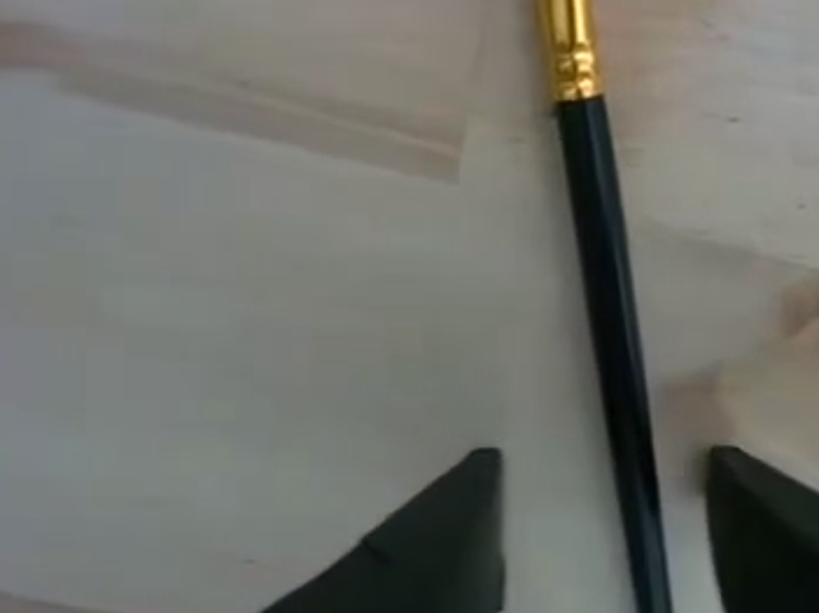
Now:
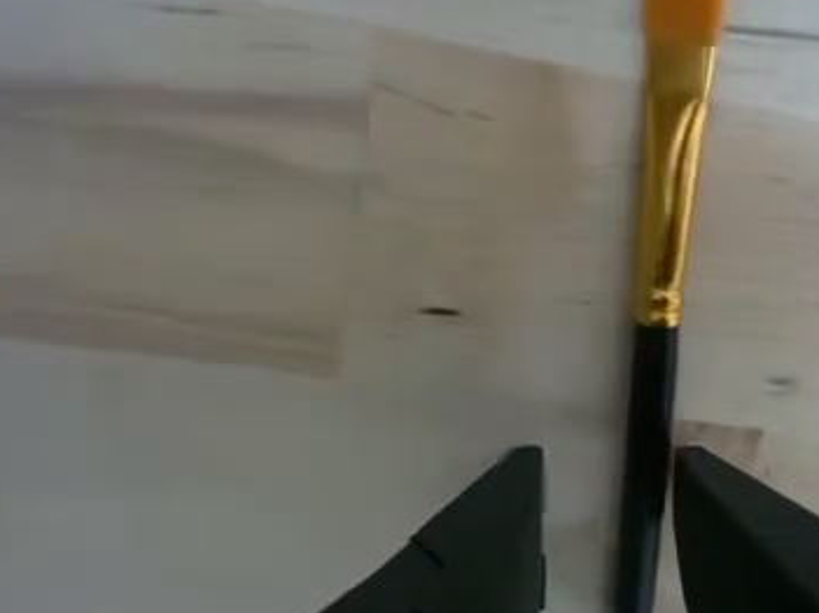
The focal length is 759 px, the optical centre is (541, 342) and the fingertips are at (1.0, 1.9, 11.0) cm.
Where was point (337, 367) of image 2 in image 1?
[455, 172]
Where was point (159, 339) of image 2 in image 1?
[273, 124]
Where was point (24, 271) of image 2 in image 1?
[141, 36]
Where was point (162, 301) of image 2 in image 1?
[278, 82]
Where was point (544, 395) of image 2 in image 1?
[678, 223]
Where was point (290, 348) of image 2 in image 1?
[407, 147]
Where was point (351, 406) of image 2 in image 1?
[466, 218]
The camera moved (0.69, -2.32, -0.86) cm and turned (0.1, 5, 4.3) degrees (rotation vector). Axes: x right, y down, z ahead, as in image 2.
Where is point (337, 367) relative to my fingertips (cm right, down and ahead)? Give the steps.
Match in image 1: (455, 172)
Lens distortion: small
Without the rotation = (455, 172) rotated by (-0.1, -5, -4.3) degrees = (374, 180)
Parallax in y = 180 - 367 = -187 px
Pixels from centre = 180 - 342 = -162 px
Depth = (focal length * move down - pixels from centre * move ahead) / parallax = (759 * (-2.32) - (-162) * (-0.86)) / (-187) = (-1760.88 - 139.32) / (-187) = -1900.2 / (-187) = 10.2 cm
Right of the camera = (x - centre x) * depth / focal length = (337 - 541) * 10.2 / 759 = -2.7 cm
Down from the camera = (y - centre y) * depth / focal length = (367 - 342) * 10.2 / 759 = 0.3 cm
From the fingertips = (right, down, depth) - fingertips = (-2.7, 0.3, 10.2) - (1.0, 1.9, 11.0) = (-3.7, -1.6, -0.8) cm
Would closing now pinch that exact spot? maybe
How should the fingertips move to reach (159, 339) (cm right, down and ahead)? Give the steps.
Match in image 1: (273, 124)
Lens distortion: small
Without the rotation = (273, 124) rotated by (-0.1, -5, -4.3) degrees = (180, 141)
Parallax in y = 141 - 339 = -198 px
Pixels from centre = 141 - 342 = -201 px
Depth = (focal length * move down - pixels from centre * move ahead) / parallax = (759 * (-2.32) - (-201) * (-0.86)) / (-198) = (-1760.88 - 172.86) / (-198) = -1933.74 / (-198) = 9.8 cm
Right of the camera = (x - centre x) * depth / focal length = (159 - 541) * 9.8 / 759 = -4.9 cm
Down from the camera = (y - centre y) * depth / focal length = (339 - 342) * 9.8 / 759 = 0.0 cm
From the fingertips = (right, down, depth) - fingertips = (-4.9, 0.0, 9.8) - (1.0, 1.9, 11.0) = (-5.9, -1.9, -1.2) cm
Would closing now pinch that exact spot? no
